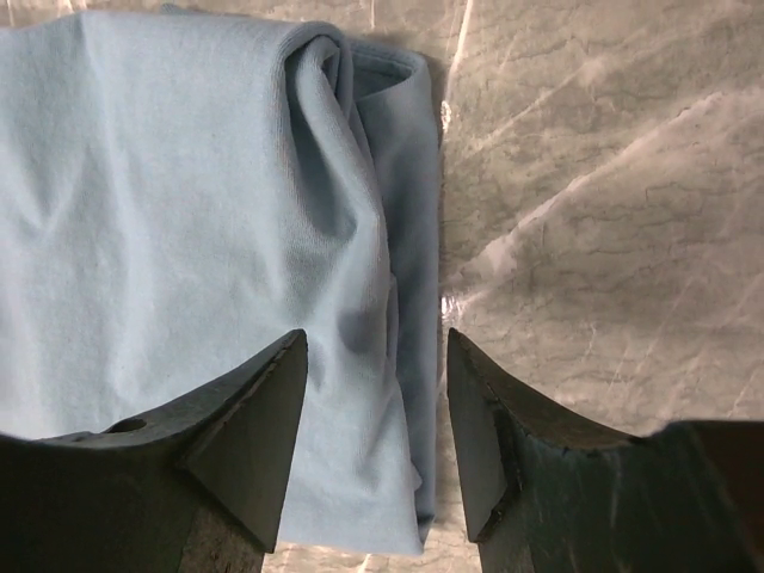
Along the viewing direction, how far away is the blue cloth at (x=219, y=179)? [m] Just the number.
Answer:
0.164
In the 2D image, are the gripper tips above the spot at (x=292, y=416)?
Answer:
Yes.
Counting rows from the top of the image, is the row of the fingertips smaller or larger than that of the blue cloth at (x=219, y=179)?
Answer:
Larger.
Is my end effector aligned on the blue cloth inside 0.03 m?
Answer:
No.
